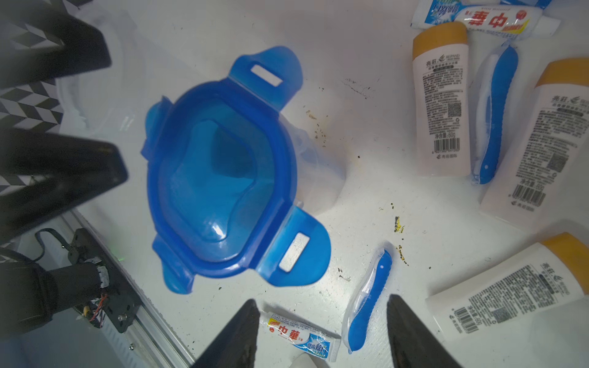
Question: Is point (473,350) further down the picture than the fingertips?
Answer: Yes.

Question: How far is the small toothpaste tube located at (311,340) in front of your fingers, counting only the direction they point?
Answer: Roughly 0.08 m ahead of the tips.

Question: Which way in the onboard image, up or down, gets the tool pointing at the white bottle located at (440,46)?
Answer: Shift up.

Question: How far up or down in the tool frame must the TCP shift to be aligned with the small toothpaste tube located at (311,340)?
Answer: Move the gripper 0.16 m down.

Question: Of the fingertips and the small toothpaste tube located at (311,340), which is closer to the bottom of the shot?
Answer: The small toothpaste tube located at (311,340) is closer to the bottom edge than the fingertips.

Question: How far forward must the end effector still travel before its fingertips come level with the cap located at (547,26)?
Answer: Estimated 0.14 m.

